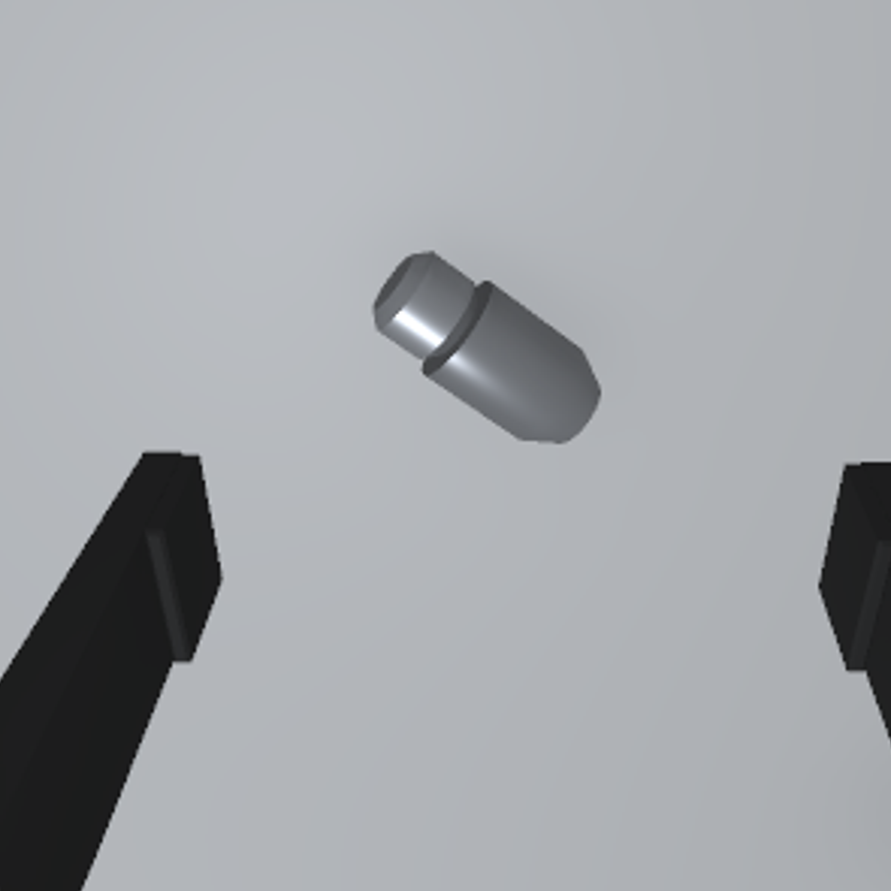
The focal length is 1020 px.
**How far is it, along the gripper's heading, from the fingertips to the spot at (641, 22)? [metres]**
0.055 metres

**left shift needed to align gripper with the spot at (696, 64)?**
no

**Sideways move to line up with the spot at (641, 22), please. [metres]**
right 0.019 metres

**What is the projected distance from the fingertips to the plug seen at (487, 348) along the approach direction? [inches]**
1.5 inches

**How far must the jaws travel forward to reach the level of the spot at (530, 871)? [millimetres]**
64 millimetres

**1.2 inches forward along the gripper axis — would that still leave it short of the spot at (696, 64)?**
yes

